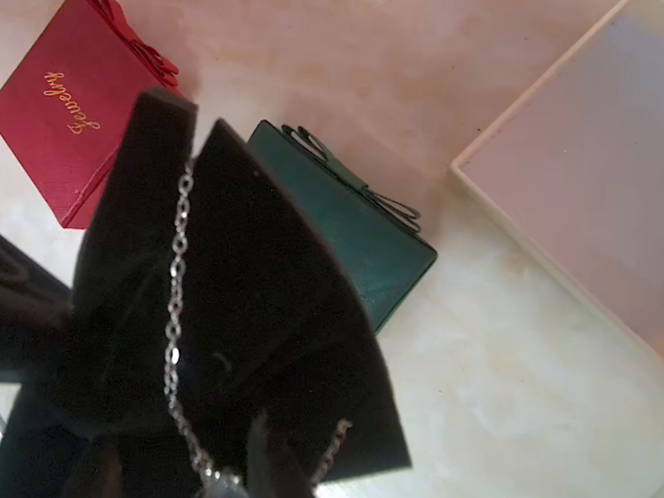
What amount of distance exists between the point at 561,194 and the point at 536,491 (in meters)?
0.105

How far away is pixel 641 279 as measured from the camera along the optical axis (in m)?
0.233

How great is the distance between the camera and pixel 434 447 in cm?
24.3

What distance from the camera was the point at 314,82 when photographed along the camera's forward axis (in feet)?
0.806

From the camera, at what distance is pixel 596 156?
9.21 inches

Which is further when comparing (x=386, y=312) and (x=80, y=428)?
(x=386, y=312)

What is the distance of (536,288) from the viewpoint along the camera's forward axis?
0.237 meters

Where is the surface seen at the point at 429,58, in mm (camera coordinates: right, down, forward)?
(41, -80, 240)

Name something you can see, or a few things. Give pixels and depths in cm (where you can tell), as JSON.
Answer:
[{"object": "red jewelry box", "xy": [77, 117], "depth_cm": 22.4}, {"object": "silver necklace", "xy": [176, 274]}]

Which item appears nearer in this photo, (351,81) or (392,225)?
(392,225)

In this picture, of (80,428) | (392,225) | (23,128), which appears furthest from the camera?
(23,128)

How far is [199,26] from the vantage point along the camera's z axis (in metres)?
0.253

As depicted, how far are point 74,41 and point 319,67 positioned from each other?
0.124 meters

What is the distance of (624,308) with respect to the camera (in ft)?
0.769

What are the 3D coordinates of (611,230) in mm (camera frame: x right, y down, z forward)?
(99, -9, 234)

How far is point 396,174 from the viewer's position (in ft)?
0.796

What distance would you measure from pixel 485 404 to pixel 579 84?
12.4 centimetres

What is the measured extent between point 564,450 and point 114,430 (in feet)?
0.645
